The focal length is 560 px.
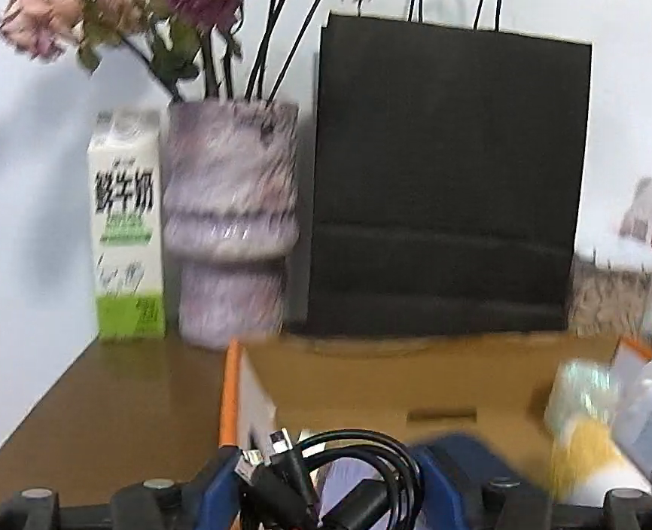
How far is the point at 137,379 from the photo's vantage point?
0.480 meters

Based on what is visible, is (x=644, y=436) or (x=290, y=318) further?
(x=290, y=318)

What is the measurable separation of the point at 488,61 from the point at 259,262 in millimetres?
289

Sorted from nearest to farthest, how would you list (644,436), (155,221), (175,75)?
1. (644,436)
2. (175,75)
3. (155,221)

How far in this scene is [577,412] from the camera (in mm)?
378

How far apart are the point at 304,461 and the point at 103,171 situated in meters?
0.454

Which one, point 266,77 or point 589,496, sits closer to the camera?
point 589,496

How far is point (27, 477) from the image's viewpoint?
32.6 centimetres

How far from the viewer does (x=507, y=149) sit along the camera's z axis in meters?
0.498

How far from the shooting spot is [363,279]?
530mm

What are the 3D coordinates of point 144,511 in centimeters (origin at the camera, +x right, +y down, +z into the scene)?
(-3.2, 4.2, 8.7)

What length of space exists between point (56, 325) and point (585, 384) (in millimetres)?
620

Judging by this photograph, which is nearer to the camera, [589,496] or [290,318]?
[589,496]

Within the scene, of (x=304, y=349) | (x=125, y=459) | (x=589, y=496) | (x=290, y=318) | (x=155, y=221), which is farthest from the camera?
(x=290, y=318)

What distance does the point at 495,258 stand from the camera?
52.4 cm

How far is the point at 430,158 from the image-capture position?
0.507 m

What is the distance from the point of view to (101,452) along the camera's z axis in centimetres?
36.6

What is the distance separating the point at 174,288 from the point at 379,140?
26.7 cm

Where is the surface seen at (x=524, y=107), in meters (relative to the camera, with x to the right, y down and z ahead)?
(0.182, -0.150, 0.487)

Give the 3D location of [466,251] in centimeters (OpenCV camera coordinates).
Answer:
(13.3, -1.4, 52.4)

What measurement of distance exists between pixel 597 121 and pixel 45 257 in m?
0.691

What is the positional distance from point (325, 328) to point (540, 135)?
27.6 cm

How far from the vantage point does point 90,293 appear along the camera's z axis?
66.0cm
